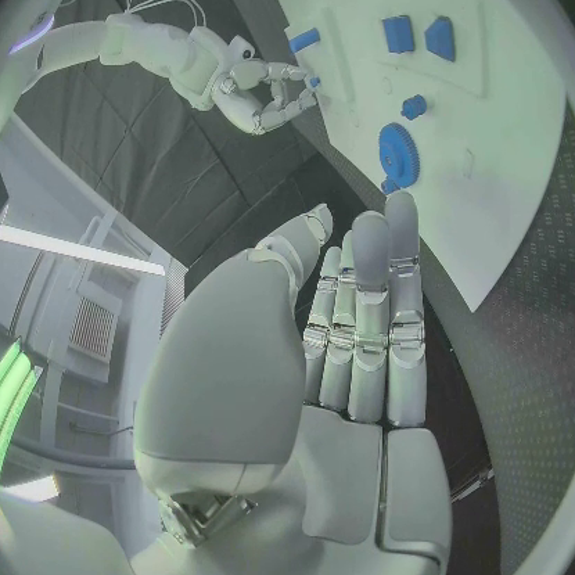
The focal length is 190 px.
For the spot at (229, 143) and the spot at (130, 322), whose distance to the camera is larger? spot at (130, 322)
Check: the spot at (179, 169) nearer than 40 cm to camera? True or false? false
How far from the camera would you say the spot at (446, 324) is in cm? 23.8
How far off is the spot at (283, 204) from whoever took this picture in cm? 112.7
Which is farther away in this picture, the spot at (209, 136) or the spot at (207, 204)? spot at (207, 204)
What's the spatial distance between the spot at (207, 204) and the spot at (229, 143) in cm? 38.1
Next, the distance between the spot at (446, 324) and the spot at (283, 204). In cm, please. 103.9
Work out how far the spot at (130, 322) is from the spot at (179, 169). In cm, please. 143.5
